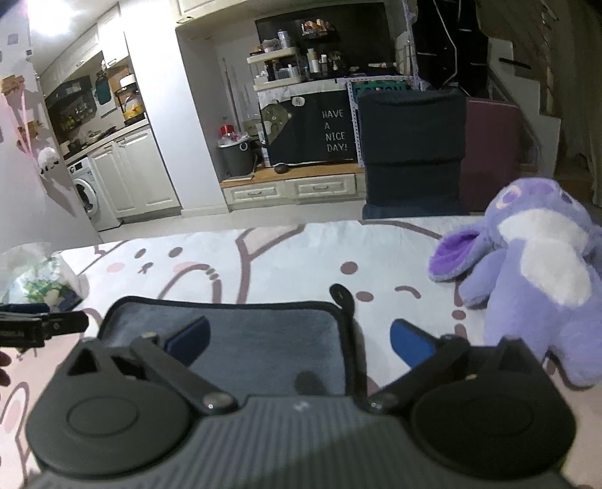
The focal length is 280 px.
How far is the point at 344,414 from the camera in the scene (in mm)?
52

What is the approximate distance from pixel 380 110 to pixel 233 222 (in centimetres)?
146.2

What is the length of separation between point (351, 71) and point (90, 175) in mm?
2501

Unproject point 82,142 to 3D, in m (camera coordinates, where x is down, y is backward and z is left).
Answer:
(-1.283, -2.265, 2.485)

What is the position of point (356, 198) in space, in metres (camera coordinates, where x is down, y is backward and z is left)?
(-0.393, -1.897, -0.381)

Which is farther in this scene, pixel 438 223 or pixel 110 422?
pixel 438 223

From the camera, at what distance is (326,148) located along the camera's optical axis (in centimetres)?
179.0

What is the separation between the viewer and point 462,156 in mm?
824

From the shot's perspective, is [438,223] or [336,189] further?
[336,189]

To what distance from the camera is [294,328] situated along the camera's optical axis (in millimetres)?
240

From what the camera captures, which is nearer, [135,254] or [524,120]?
[135,254]

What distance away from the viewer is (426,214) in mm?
895

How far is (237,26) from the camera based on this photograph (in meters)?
1.561

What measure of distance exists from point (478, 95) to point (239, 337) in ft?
6.048

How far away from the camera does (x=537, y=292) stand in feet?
0.495

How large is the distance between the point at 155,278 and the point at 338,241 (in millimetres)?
255

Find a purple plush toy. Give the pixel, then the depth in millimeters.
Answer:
(534, 271), 165 millimeters

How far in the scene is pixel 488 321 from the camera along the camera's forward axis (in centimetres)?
17.8
